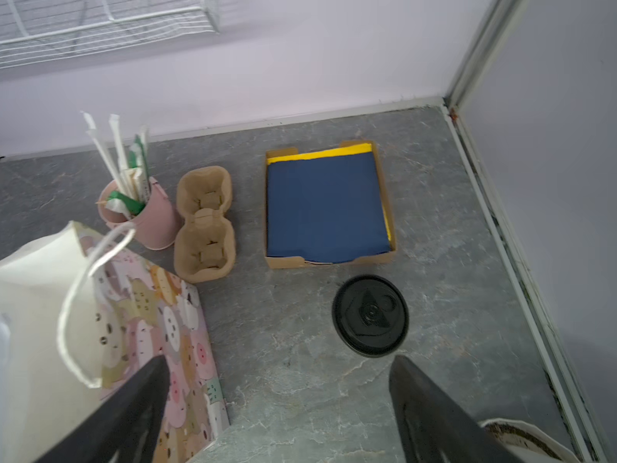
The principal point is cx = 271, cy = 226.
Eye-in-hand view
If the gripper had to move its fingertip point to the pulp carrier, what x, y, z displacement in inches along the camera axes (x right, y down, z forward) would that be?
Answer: (-5.1, -1.6, 14.5)
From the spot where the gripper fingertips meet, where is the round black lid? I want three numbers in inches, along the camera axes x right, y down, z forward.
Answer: (4.2, 2.0, 8.1)
